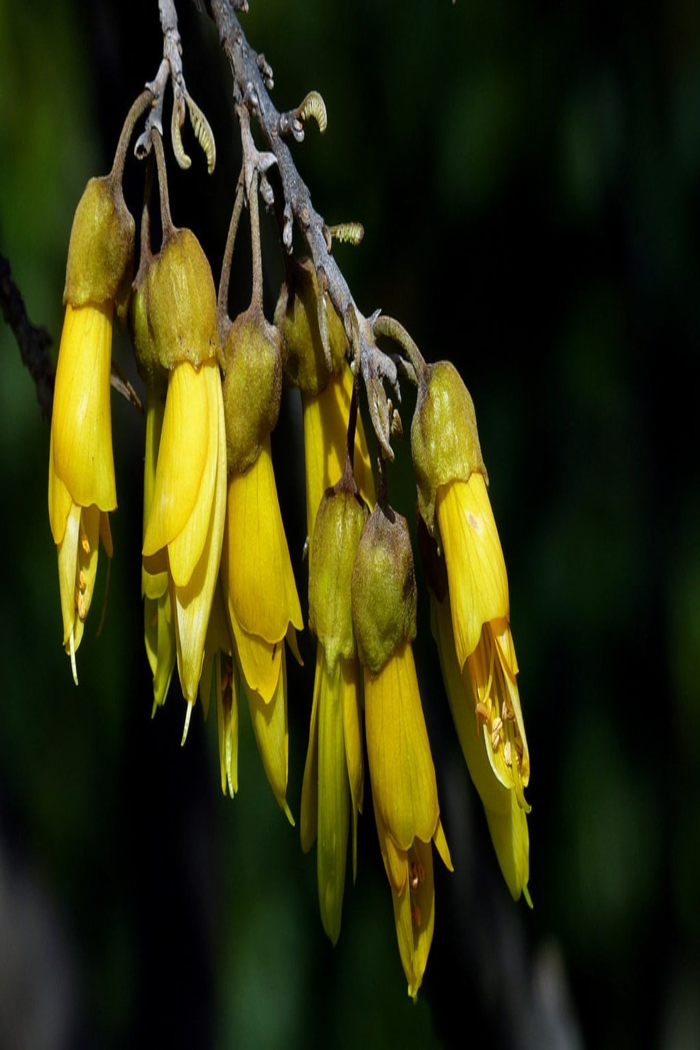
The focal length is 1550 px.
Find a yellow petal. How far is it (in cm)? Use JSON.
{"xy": [201, 576], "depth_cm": 12.9}
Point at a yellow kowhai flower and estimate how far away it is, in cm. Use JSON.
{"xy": [470, 609], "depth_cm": 12.7}
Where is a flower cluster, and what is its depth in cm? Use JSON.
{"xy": [250, 552], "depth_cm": 13.2}
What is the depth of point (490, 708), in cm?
13.0
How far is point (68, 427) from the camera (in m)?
0.132
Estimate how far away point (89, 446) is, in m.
0.131
